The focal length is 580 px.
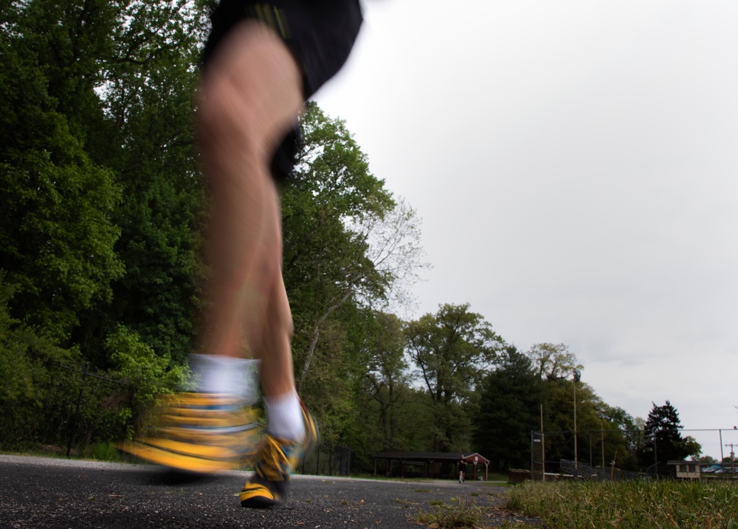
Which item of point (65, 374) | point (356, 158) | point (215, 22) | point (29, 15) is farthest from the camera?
point (356, 158)

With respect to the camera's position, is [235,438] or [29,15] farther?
[29,15]

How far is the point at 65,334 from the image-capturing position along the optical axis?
561 inches

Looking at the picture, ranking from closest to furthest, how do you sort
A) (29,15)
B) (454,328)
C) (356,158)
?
(29,15)
(356,158)
(454,328)

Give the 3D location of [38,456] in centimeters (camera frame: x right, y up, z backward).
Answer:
(-463, -269, -814)

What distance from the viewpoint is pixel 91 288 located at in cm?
1320

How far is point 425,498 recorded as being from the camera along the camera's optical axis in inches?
185

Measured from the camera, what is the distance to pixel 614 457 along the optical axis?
2.81 m

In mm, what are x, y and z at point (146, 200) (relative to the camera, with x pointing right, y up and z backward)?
(-6747, 1947, -17625)

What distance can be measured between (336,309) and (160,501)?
67.5ft

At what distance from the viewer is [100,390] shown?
40.2 feet

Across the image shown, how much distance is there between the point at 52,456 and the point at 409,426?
35.2 m

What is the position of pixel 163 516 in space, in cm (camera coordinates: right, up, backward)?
(-65, -79, -183)

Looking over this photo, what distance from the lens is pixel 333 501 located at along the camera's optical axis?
333cm

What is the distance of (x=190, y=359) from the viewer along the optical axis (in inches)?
48.6

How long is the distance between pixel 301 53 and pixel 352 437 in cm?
4162

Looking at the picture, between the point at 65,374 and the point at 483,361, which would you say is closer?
the point at 65,374

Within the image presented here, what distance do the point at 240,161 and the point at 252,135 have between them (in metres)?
0.06

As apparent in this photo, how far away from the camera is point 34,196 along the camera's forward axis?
12.7 metres

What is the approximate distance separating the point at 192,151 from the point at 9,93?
6.79 metres

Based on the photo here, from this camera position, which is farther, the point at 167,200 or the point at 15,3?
the point at 167,200

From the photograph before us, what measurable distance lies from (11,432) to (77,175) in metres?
6.32

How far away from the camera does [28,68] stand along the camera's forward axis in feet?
43.4
